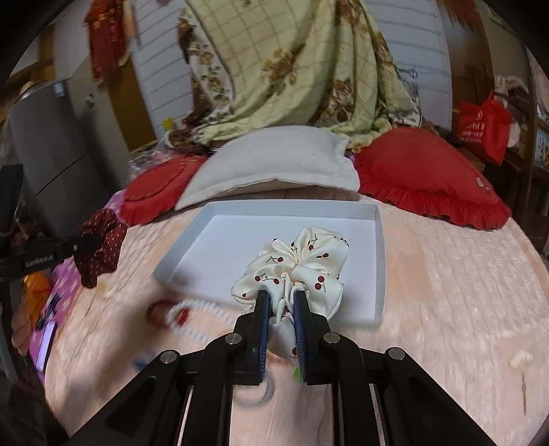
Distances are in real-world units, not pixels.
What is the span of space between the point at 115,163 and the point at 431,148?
6.603 feet

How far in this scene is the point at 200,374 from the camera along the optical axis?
58 millimetres

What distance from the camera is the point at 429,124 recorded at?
0.64 m

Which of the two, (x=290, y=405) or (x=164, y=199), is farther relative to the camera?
(x=164, y=199)

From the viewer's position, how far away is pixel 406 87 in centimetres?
67.1

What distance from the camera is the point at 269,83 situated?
0.71 m

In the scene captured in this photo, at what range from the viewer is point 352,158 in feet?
1.79

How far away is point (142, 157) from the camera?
841 millimetres

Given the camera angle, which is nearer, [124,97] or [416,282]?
[416,282]

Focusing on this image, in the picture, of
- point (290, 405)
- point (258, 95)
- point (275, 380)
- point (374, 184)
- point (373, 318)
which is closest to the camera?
point (290, 405)

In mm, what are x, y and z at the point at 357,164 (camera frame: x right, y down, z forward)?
(200, -196, 475)

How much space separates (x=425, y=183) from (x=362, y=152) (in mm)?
240

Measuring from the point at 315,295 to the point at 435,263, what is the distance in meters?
0.24

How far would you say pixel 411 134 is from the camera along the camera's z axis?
15.61 inches

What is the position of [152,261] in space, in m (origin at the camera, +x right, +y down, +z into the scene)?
(-0.254, 0.038, 0.379)

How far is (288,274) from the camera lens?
137 millimetres

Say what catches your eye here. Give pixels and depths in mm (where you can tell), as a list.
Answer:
- pearl string [203, 305]
- white box [379, 240]: 284 mm
- red scrunchie [103, 247]: 185 mm
- peach blanket [446, 292]: 211 mm
- cream cherry-print scrunchie [302, 264]: 144 mm

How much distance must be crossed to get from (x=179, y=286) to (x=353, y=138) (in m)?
0.83
